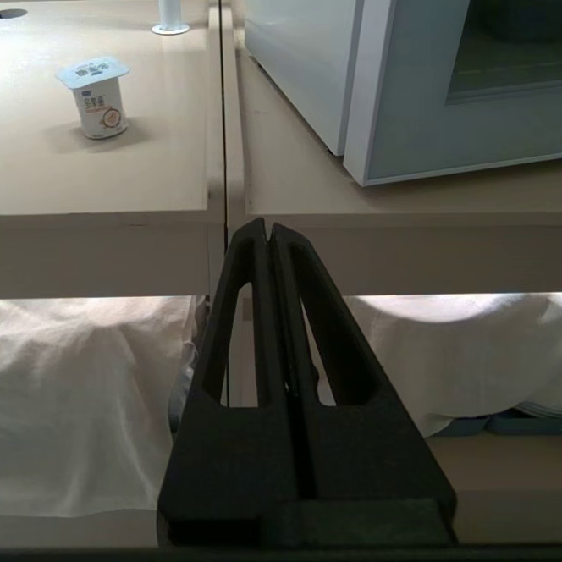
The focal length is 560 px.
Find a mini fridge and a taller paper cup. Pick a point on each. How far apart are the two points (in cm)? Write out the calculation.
Mini fridge: pixel (459, 61), depth ≈ 43.8 cm
Taller paper cup: pixel (90, 78), depth ≈ 52.6 cm
Difference across the image ≈ 31.3 cm
Depth difference = 52.6 − 43.8 = 8.8 cm
Straight-line distance = √(difference across the image² + depth difference²) = √(31.3² + 8.8²) = 32.5 cm
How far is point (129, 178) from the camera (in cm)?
49.8
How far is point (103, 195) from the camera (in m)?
0.478
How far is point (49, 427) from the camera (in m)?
0.777
